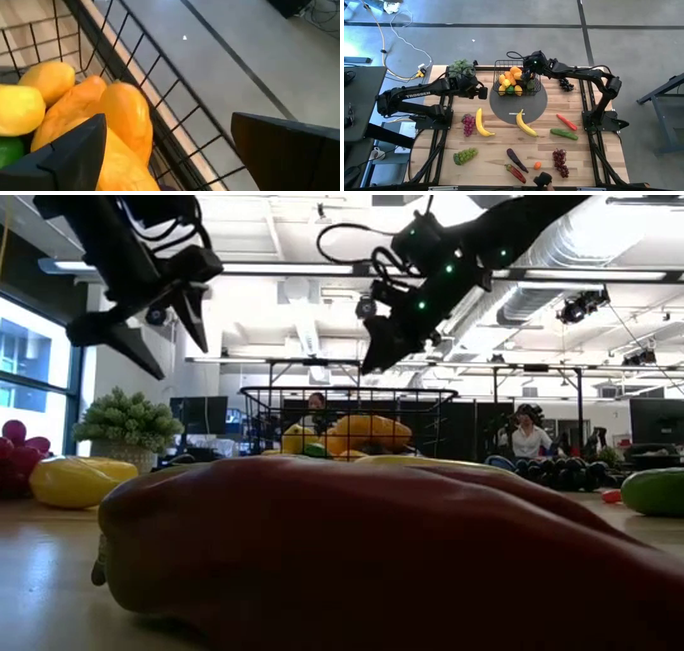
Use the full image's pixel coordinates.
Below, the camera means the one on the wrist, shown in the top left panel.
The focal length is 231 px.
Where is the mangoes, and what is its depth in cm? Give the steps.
Location: (119, 121)
Edges: (105, 90), (152, 140)
Span in the image = √((152 − 105)² + (140 − 90)²) = 69 px
True span ≈ 7.0 cm
Depth = focal length × true span ÷ span in the image = 231 × 7.0 ÷ 69 = 23.4 cm
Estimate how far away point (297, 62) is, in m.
1.902
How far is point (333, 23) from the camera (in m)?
2.456
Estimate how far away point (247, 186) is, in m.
1.194
